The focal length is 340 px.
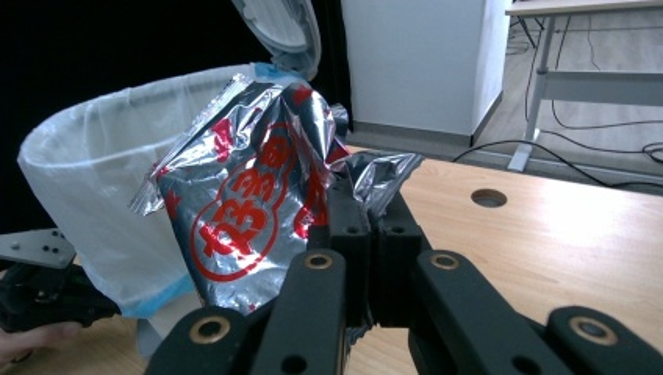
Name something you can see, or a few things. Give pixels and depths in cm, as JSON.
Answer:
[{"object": "foil bag", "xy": [258, 211], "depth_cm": 12.1}, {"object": "lined bin", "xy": [96, 178], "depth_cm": 20.2}]

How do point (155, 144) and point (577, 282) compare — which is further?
point (577, 282)

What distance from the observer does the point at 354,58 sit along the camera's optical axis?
6.589ft

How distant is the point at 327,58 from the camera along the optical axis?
1931mm

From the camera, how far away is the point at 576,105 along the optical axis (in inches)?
83.85

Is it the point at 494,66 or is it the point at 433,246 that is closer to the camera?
the point at 433,246

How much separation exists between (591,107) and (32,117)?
276.6 centimetres

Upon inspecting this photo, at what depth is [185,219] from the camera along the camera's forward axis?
11.6 centimetres

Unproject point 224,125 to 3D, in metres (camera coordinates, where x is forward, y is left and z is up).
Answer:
(0.137, 0.043, 0.025)

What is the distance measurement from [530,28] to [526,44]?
288 millimetres

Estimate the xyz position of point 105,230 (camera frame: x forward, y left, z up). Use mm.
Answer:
(225, 150, -29)

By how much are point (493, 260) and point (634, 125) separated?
2.092m

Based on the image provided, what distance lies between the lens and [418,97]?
1.933 metres

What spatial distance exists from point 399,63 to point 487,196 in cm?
155.0

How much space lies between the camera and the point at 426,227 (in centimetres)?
47.0

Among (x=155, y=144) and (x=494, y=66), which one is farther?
(x=494, y=66)

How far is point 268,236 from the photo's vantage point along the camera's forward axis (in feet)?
0.386

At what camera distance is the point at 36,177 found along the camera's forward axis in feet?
0.686
